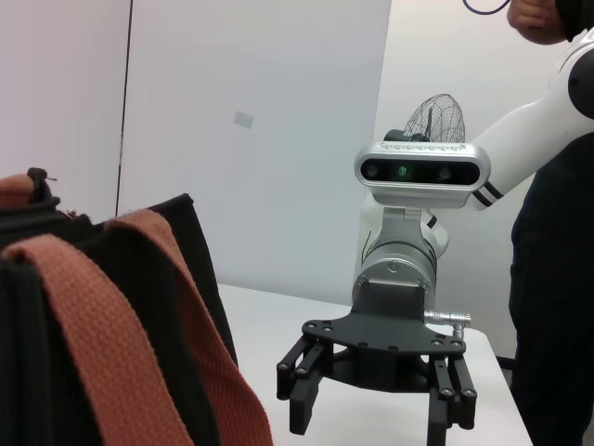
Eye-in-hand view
Work out how far the spot at pixel (501, 72) is from the person near (557, 279).
A) 3.4 feet
B) 5.0 feet
Answer: B
From this vantage point, how far off is the spot at pixel (491, 93)?
A) 5.0 feet
B) 7.7 feet
C) 3.3 feet
D) 2.2 feet
Answer: B
Guess how far the person near (557, 279) is from the lens.
A) 3.4 feet
B) 2.4 feet
C) 4.8 feet
Answer: A
does the spot at pixel (223, 189) exceed 7.3 feet in distance from the camera
A) No
B) Yes
Answer: A
How far does the spot at pixel (425, 95) lie from the point of view of this shot?
A) 37.5 feet
B) 17.1 feet
C) 7.8 feet
Answer: C
Give me the depth of the spot at pixel (282, 93).
A) 6.1 feet
B) 2.8 feet
Answer: B
